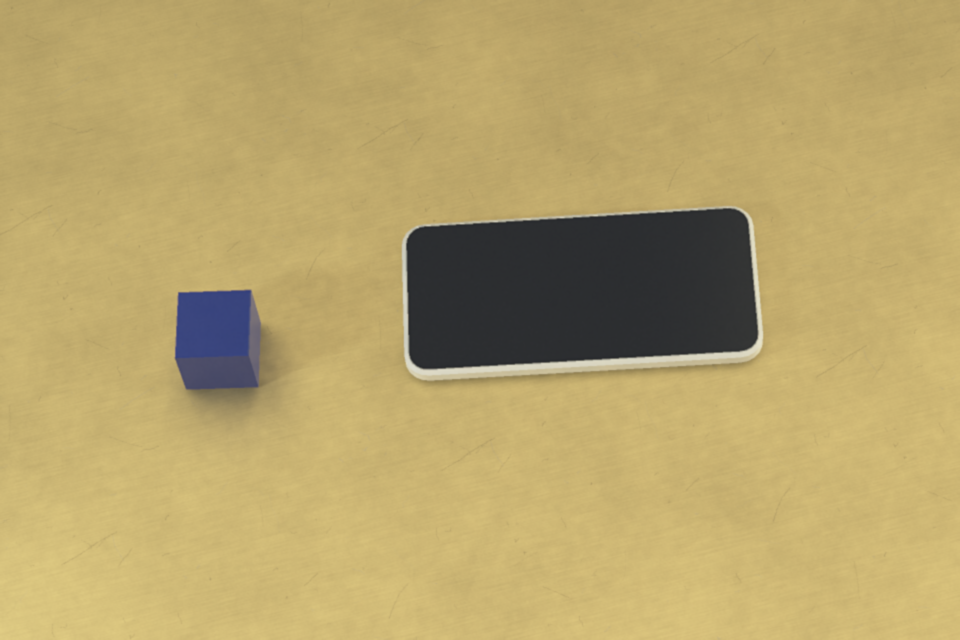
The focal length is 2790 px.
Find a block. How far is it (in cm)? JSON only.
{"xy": [218, 339], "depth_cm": 119.2}
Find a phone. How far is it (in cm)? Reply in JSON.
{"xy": [581, 293], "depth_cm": 121.8}
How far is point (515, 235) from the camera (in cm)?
123.3
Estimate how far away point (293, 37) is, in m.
1.298
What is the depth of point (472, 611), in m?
1.162
